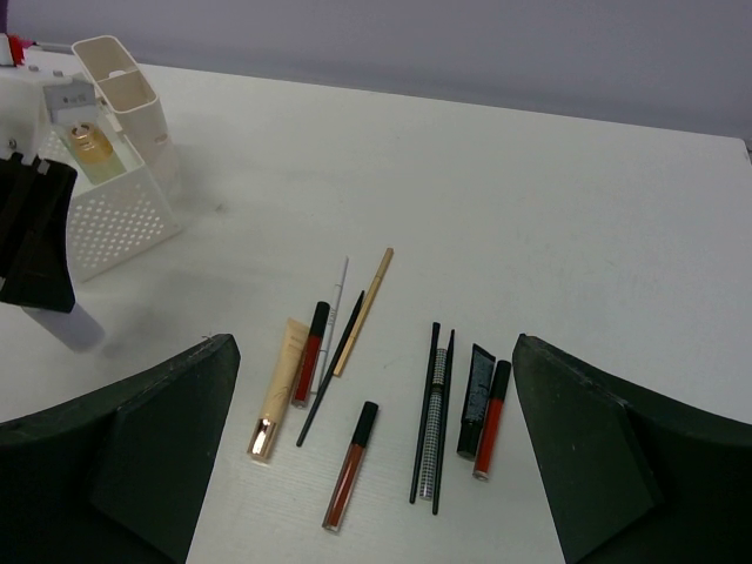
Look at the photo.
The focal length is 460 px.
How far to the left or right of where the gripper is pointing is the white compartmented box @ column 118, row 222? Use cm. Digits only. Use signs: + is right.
-25.6
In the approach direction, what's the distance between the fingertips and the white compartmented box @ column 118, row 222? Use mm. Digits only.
262
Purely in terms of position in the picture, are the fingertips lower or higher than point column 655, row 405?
higher
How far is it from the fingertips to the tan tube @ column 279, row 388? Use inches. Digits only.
10.7
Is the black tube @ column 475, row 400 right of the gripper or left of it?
right
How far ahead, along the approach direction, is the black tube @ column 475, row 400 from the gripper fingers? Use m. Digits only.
0.098
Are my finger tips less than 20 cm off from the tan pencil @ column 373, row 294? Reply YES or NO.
NO
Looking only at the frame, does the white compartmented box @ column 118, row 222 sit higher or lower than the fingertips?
higher
